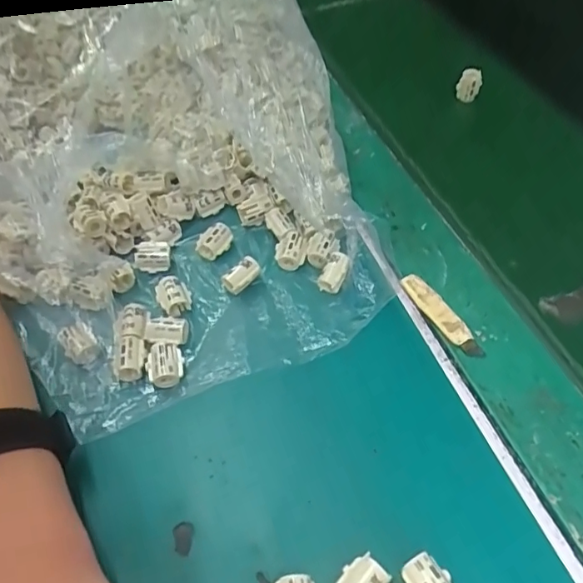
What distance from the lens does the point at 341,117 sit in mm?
406

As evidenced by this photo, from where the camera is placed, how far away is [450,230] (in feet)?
1.129

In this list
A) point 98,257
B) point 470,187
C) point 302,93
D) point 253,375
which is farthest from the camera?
point 470,187

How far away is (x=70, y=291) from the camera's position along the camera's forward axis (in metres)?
0.319

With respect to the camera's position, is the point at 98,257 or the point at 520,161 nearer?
the point at 98,257

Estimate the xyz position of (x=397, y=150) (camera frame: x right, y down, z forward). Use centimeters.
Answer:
(7.8, -10.3, 39.6)

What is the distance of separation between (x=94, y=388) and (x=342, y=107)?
273mm

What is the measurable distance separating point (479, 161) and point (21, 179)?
36.2 centimetres

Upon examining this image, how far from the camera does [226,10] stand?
1.130 ft

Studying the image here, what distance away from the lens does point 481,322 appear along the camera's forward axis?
0.302m

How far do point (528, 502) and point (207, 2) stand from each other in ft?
1.016

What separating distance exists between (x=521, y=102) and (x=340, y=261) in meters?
0.248

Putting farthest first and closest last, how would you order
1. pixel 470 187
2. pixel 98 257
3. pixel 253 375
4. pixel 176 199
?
pixel 470 187 > pixel 176 199 > pixel 98 257 > pixel 253 375

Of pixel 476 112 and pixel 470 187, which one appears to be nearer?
pixel 476 112

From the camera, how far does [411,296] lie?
0.315m

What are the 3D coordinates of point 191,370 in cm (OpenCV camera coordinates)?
(-5.4, 4.2, 29.3)

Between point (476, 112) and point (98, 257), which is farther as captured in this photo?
point (476, 112)

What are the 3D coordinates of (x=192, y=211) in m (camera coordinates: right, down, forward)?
(-0.064, -0.052, 0.350)

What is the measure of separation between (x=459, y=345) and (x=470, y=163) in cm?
23.7

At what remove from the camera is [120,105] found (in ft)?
1.342

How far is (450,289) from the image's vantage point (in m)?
0.317

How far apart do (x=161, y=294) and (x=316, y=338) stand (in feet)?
0.308

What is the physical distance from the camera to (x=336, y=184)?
1.131 ft
